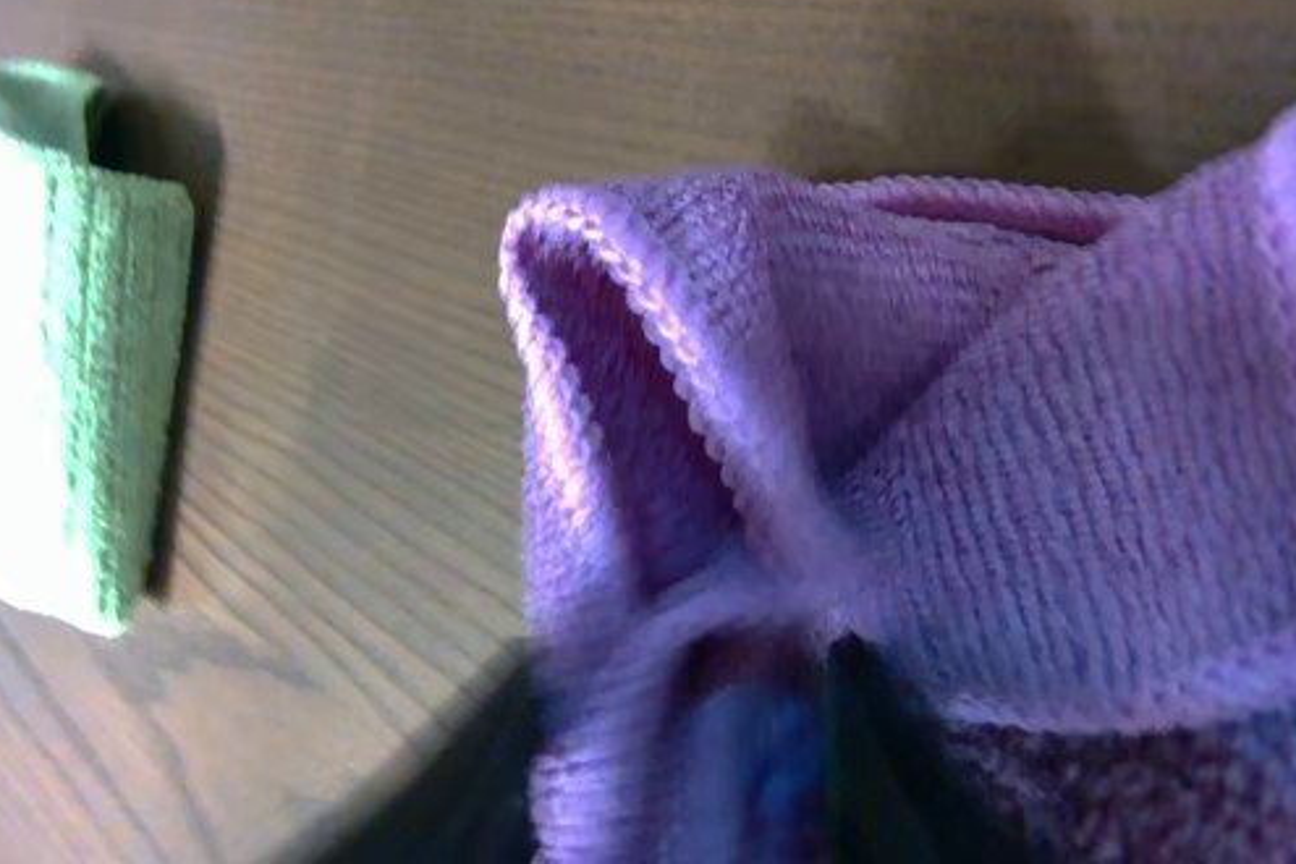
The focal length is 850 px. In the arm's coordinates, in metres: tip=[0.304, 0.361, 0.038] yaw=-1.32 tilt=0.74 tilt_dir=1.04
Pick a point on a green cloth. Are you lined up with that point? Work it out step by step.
Green cloth: at (17, 375)
Going straight down, the gripper lands at: (679, 701)
Offset right in the picture ≈ -0.215 m
Offset up in the picture ≈ 0.046 m
Picture right, in the arm's axes = (cos(yaw), sin(yaw)) = (cos(-1.32), sin(-1.32)) = (0.248, -0.969)
Picture up, in the arm's axes = (-sin(yaw), cos(yaw)) = (0.969, 0.248)
Move = offset right * picture right + offset up * picture up = -0.215 * (0.248, -0.969) + 0.046 * (0.969, 0.248) = (-0.009, 0.220) m
Target = tip + move = (0.304, 0.361) + (-0.009, 0.220) = (0.295, 0.581) m
Length of the move = sqrt((-0.009)^2 + 0.220^2) = 0.220 m
Lined up (within 0.02 m)? 0.220 >= 0.02, so no
